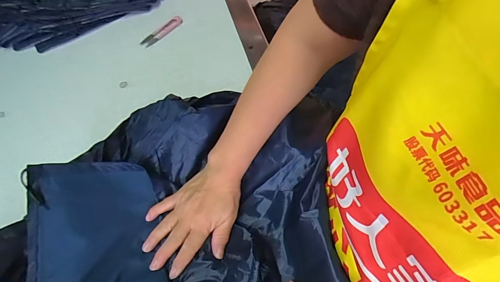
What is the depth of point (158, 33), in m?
0.608
